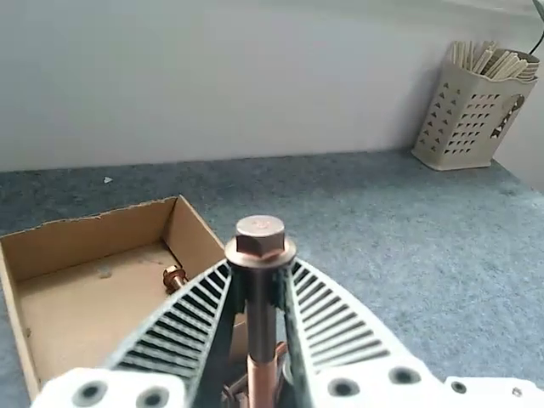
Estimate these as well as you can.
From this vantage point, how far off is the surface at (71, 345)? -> 28.2 cm.
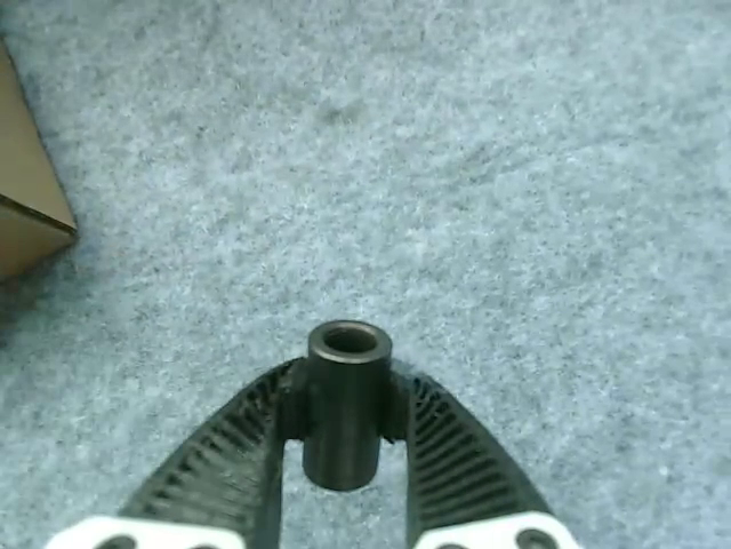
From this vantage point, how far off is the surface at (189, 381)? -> 17.6 cm.
